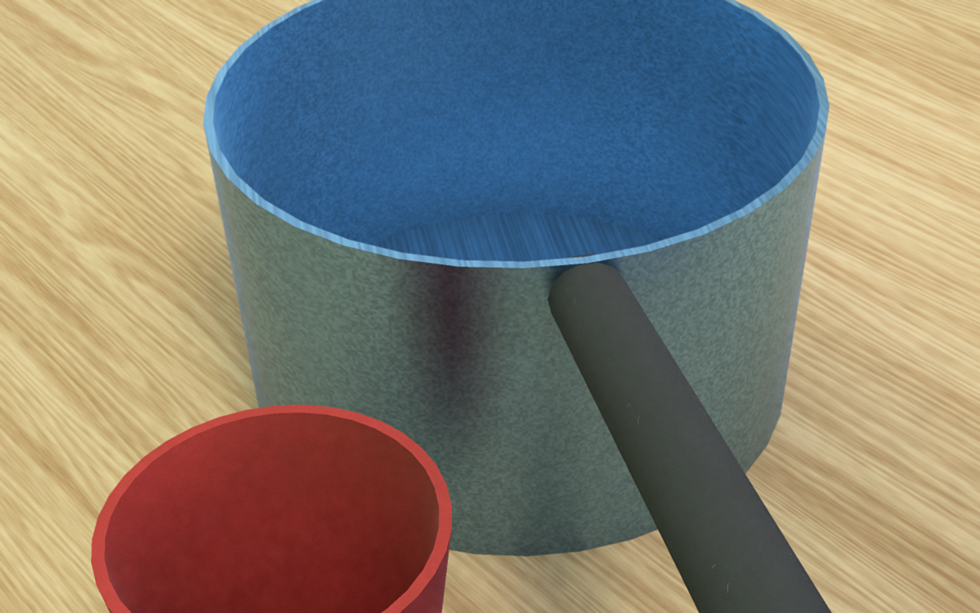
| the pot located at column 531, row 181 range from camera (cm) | 60.8 |
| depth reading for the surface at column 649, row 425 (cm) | 32.5 |
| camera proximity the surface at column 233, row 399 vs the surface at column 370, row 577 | surface at column 370, row 577 |
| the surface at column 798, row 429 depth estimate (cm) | 51.3 |
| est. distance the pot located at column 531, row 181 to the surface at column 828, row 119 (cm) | 16.1 |
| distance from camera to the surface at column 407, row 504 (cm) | 37.0 |
